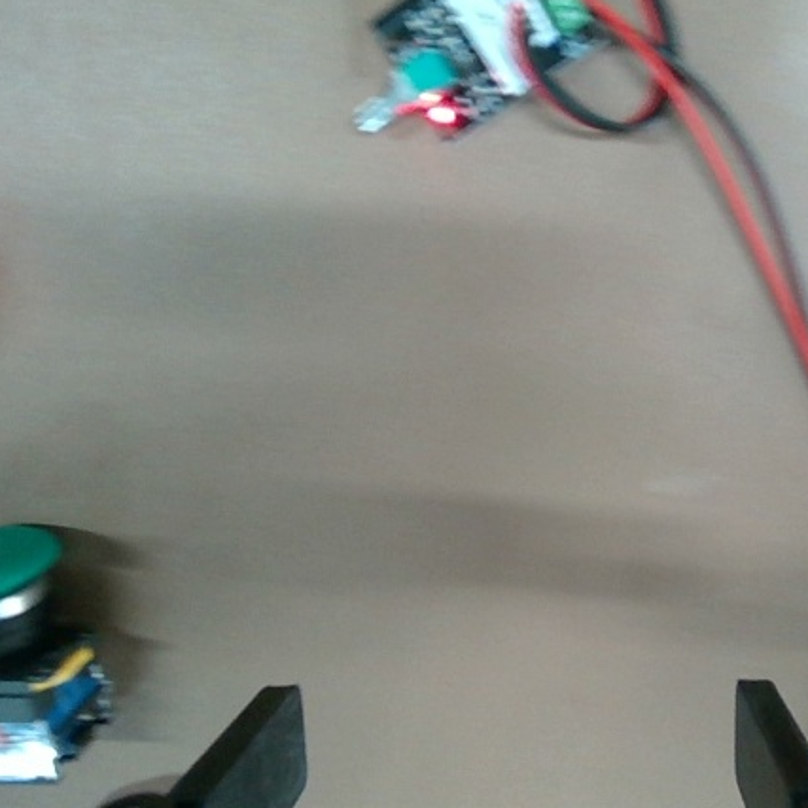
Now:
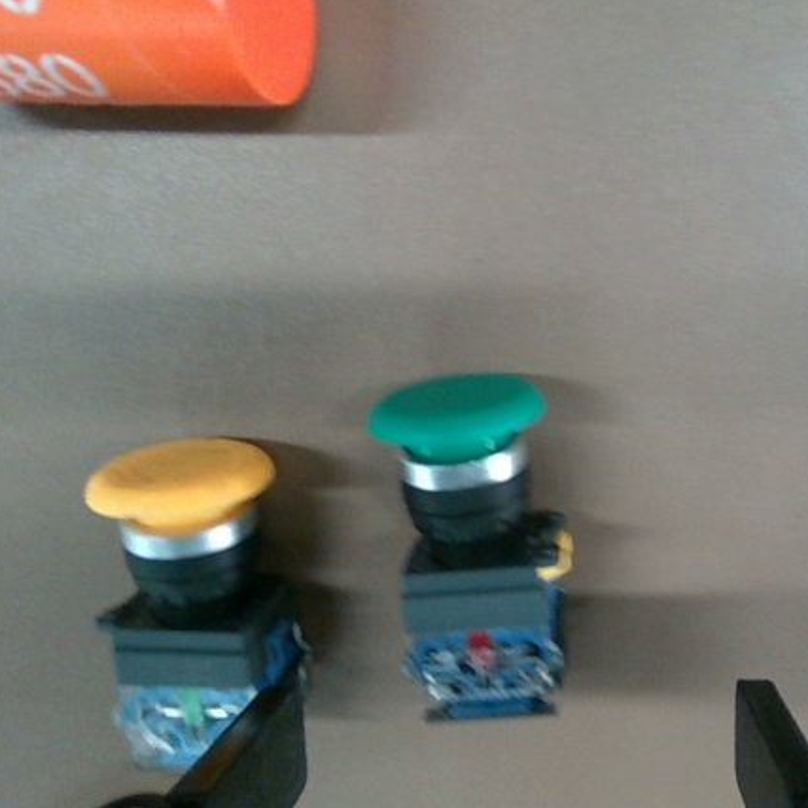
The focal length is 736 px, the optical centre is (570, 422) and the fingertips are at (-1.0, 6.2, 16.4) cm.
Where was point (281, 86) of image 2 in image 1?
out of view
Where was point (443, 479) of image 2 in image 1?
out of view
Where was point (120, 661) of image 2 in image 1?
out of view
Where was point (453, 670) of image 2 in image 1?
out of view
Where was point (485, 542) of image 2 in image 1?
[7, 657]
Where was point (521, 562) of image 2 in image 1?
[18, 677]
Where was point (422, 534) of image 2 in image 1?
out of view
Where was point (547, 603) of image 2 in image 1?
[62, 699]
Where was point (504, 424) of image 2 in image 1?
[15, 579]
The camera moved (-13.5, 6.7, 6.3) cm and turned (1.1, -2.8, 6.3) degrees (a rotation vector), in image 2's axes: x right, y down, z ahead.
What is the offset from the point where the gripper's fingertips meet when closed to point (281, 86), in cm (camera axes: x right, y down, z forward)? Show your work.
Match in image 1: out of view, so can't triangulate
Depth by eye ≈ 14.7 cm
Right of the camera = (x - centre x) * depth / focal length = (281 - 570) * 14.7 / 736 = -5.8 cm
Down from the camera = (y - centre y) * depth / focal length = (86 - 422) * 14.7 / 736 = -6.7 cm
From the fingertips = (right, down, depth) - fingertips = (-5.8, -6.7, 14.7) - (-1.0, 6.2, 16.4) = (-4.8, -12.9, -1.7) cm
Between the fingers? no
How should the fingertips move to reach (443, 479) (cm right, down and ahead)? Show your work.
Match in image 1: out of view, so can't triangulate
Depth by eye ≈ 15.6 cm
Right of the camera = (x - centre x) * depth / focal length = (443 - 570) * 15.6 / 736 = -2.7 cm
Down from the camera = (y - centre y) * depth / focal length = (479 - 422) * 15.6 / 736 = 1.2 cm
From the fingertips = (right, down, depth) - fingertips = (-2.7, 1.2, 15.6) - (-1.0, 6.2, 16.4) = (-1.7, -5.0, -0.8) cm
Between the fingers? no
